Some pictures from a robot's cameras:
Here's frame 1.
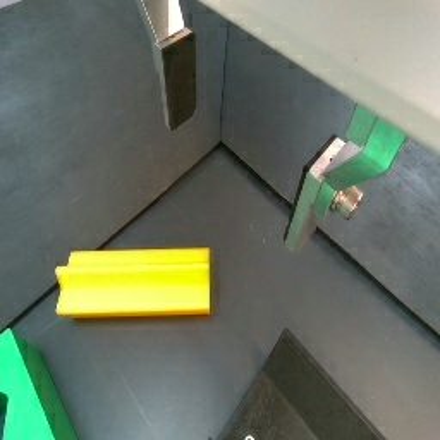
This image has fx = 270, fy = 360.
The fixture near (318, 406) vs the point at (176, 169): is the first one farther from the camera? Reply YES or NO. NO
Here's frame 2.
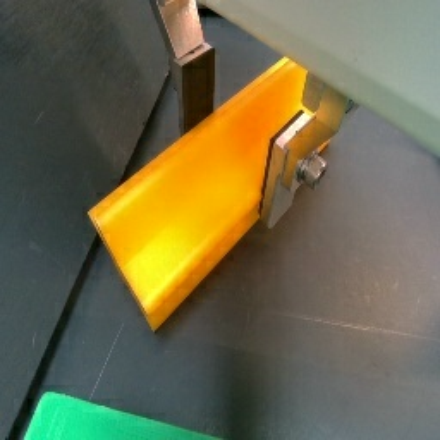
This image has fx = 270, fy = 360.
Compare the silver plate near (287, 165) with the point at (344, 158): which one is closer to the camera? Pretty sure it's the silver plate near (287, 165).
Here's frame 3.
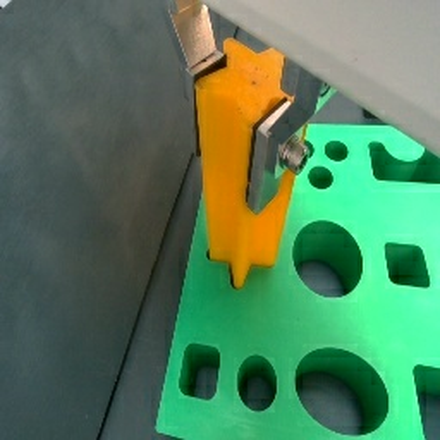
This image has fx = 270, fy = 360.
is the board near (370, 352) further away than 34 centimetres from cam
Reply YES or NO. NO
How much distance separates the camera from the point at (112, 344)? I'd estimate 23.6 centimetres.
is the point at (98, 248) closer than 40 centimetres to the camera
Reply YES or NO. YES
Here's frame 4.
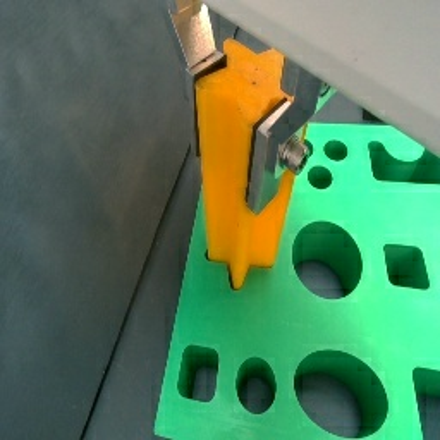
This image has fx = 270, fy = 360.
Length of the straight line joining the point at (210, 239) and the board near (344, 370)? I'd say 11.8 centimetres.
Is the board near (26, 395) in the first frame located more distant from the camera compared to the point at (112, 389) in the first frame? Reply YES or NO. NO
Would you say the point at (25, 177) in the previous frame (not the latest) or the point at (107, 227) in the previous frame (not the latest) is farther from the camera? That would be the point at (107, 227) in the previous frame (not the latest).
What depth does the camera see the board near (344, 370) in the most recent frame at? Its depth is about 19.0 centimetres.
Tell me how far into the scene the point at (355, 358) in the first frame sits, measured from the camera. The depth is 27.3 centimetres.
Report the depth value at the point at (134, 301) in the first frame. It's roughly 26.3 centimetres from the lens.
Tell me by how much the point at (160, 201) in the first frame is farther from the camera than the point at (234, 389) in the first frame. Something like 10.6 centimetres.
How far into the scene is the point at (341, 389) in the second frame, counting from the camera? It's about 11.6 centimetres away.
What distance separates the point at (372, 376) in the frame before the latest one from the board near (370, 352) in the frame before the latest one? ~1.2 centimetres
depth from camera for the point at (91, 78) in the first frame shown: The depth is 31.2 centimetres.
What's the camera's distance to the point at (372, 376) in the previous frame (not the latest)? 17.3 centimetres, roughly.
